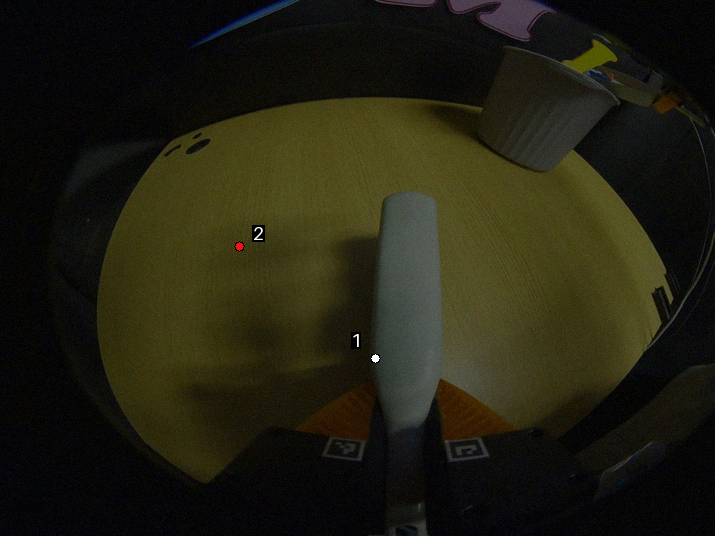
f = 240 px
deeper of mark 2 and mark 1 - Mark 2
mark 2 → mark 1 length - 178 mm
